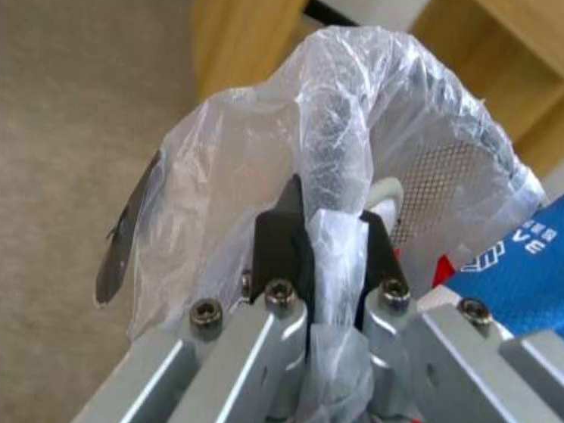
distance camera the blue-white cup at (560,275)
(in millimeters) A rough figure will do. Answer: 171 millimeters.
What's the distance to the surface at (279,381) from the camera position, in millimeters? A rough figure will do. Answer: 92 millimeters.
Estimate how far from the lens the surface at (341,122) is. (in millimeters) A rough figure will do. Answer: 112 millimeters.
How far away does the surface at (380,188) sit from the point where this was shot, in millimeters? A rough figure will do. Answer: 189 millimeters.
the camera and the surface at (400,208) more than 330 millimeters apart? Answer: No.
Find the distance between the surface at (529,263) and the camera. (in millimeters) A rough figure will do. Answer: 182 millimeters.
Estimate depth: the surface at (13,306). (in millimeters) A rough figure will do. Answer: 402 millimeters.
